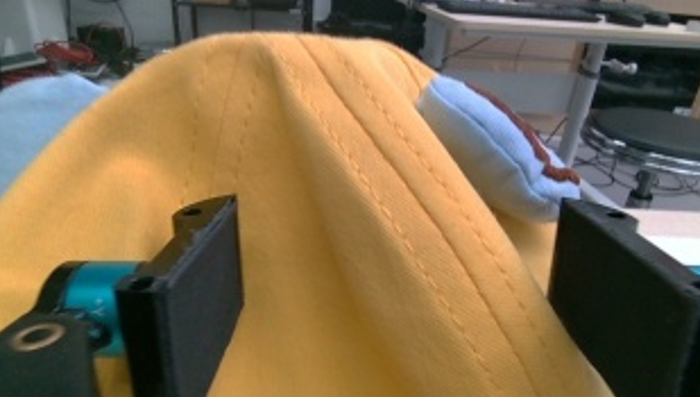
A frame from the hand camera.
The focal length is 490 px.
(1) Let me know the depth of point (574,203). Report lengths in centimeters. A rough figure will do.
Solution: Around 9 centimeters
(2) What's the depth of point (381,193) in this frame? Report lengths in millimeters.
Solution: Around 87 millimeters
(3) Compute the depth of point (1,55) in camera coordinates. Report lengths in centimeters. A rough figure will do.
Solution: Around 228 centimeters
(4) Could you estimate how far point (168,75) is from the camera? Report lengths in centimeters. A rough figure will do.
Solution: Around 10 centimeters
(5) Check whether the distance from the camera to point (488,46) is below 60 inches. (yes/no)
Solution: No
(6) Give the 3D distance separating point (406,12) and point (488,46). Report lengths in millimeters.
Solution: Around 493 millimeters
